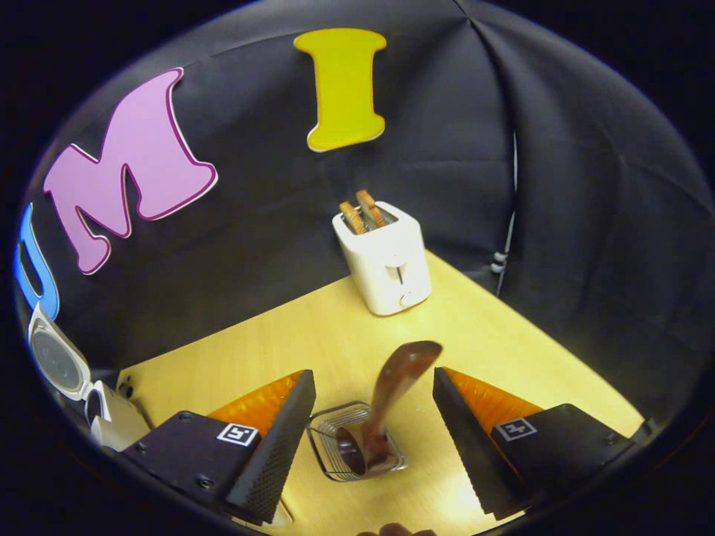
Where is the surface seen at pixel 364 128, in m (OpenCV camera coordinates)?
(0.011, -0.303, 0.388)

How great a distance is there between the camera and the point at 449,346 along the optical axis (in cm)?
33.1

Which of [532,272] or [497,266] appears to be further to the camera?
[497,266]

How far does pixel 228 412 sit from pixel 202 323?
496 millimetres

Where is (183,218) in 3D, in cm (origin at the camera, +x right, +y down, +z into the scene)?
(-29.0, -9.5, 31.6)

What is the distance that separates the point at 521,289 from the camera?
53.8 centimetres

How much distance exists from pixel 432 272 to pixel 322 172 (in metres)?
0.32

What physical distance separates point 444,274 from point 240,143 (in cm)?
47.0

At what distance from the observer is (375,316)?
436 mm

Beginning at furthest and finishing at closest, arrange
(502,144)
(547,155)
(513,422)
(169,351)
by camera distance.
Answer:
1. (169,351)
2. (502,144)
3. (547,155)
4. (513,422)

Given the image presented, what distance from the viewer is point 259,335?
1.540 feet

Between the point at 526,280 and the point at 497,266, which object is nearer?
the point at 526,280

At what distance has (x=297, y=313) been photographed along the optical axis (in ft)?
1.65

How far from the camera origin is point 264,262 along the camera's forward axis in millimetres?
459

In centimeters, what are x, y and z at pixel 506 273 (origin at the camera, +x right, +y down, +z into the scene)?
(41.5, 1.5, 58.2)

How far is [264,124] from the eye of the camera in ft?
0.97

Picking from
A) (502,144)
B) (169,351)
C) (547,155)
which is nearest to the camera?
(547,155)

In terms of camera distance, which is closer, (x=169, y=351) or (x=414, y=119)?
(x=414, y=119)

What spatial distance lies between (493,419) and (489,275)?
0.65 m

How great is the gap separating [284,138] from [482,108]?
41.3cm

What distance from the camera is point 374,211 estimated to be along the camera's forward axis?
428mm

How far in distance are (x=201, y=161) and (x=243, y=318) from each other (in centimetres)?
40.4

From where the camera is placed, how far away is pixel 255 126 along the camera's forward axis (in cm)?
29.0
